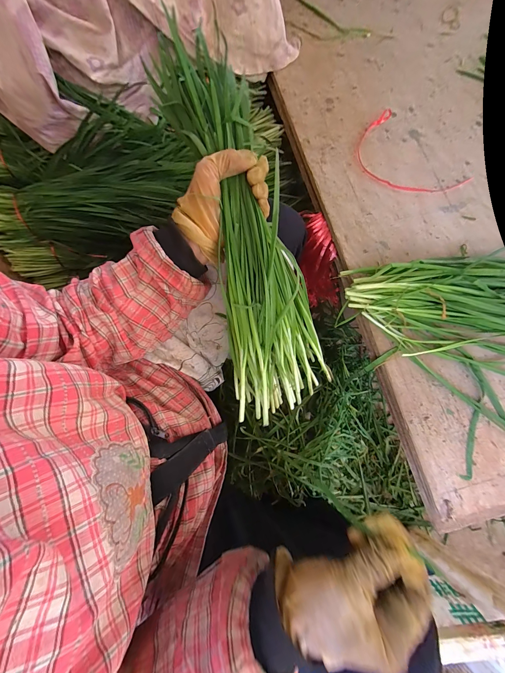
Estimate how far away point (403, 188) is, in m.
0.428
